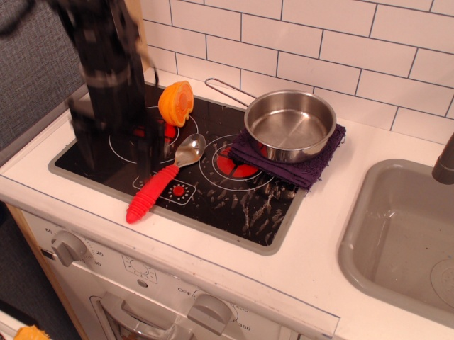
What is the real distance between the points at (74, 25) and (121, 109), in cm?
7.5
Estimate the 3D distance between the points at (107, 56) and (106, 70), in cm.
1.3
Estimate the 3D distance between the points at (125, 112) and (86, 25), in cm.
7.7
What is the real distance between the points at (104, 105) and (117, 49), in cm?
5.1
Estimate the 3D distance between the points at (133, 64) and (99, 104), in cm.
4.4
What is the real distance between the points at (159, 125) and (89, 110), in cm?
6.7
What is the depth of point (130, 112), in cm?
38.2
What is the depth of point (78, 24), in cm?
33.9
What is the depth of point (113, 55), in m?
0.332
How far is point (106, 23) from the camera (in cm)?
33.6
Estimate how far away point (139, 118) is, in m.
0.378
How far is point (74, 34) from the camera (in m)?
0.324
